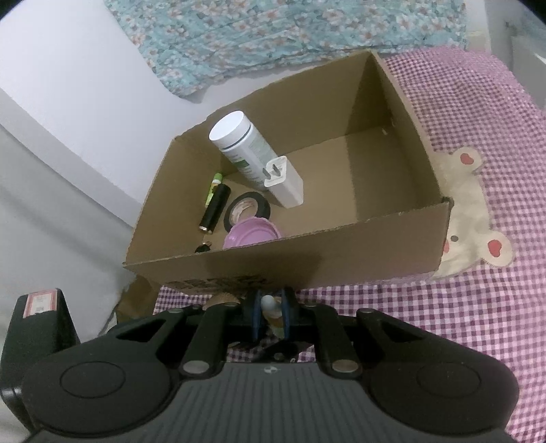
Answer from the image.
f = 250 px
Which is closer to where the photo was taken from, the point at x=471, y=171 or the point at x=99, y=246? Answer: the point at x=471, y=171
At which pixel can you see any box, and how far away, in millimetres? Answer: x=341, y=252, 165 millimeters
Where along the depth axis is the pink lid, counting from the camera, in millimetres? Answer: 293 millimeters
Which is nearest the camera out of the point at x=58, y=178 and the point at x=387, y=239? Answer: the point at x=387, y=239
